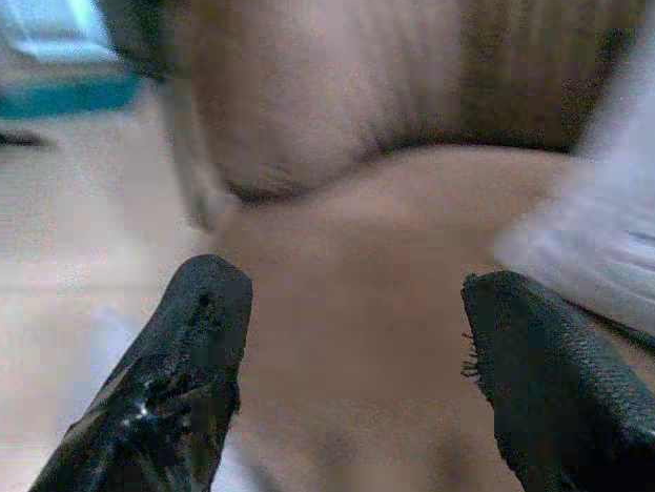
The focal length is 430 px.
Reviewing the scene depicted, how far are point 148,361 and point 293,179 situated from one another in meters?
0.397

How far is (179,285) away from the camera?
0.078m

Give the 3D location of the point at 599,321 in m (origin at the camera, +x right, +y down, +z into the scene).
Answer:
(0.189, 0.052, 0.295)

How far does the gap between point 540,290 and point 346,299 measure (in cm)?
26.9

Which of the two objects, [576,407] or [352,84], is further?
[352,84]

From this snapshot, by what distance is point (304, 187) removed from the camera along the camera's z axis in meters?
0.455

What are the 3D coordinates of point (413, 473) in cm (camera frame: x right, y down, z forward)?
(4.9, 13.0, 24.3)

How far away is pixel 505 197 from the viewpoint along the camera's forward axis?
1.386 ft

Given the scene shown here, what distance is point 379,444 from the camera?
25.9 cm

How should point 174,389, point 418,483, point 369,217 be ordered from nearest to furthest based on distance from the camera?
point 174,389 < point 418,483 < point 369,217

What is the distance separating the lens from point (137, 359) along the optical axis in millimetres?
63

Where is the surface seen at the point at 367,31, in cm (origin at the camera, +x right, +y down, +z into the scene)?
(4.0, -21.6, 42.5)

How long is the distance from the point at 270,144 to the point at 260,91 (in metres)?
0.052

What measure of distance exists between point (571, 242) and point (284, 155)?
270 mm

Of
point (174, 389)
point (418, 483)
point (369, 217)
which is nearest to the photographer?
point (174, 389)

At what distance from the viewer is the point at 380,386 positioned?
0.938ft

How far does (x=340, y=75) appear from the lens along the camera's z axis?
0.423 m

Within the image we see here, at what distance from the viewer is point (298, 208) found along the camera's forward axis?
441mm

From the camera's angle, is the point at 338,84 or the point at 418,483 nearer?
the point at 418,483

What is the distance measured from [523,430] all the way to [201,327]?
0.059 metres

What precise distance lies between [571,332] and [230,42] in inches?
15.25

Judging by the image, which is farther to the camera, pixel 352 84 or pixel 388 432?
pixel 352 84

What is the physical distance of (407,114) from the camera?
487 mm
